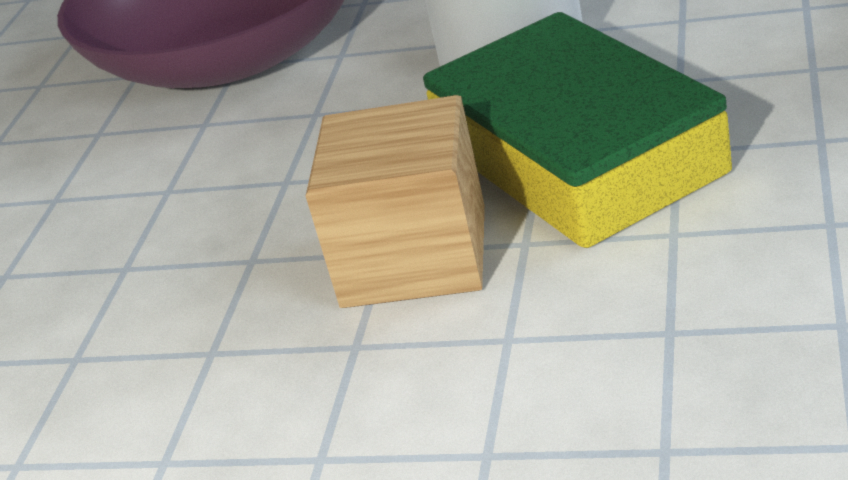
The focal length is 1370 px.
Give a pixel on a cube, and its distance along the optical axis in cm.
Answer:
(398, 202), 46.5 cm

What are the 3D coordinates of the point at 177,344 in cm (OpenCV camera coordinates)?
(-9.0, 3.8, 49.8)

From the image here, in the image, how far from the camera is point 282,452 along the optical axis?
0.440m

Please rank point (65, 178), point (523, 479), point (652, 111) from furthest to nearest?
point (65, 178)
point (652, 111)
point (523, 479)

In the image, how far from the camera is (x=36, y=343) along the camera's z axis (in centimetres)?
51.7

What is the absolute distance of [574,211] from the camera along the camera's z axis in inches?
19.07

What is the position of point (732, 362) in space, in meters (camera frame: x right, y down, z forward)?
(0.097, 0.039, 0.431)

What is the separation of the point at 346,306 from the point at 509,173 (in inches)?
3.24

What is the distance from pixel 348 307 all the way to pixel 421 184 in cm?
6.1

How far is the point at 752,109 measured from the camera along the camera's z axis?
0.547 meters

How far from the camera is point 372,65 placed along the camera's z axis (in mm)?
644

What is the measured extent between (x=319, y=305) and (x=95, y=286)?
3.95 inches

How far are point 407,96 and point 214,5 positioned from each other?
161mm

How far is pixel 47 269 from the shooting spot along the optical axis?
1.829 ft

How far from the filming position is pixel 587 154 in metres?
0.482

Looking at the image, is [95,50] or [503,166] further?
[95,50]

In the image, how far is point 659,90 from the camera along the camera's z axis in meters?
0.508

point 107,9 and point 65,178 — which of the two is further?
point 107,9
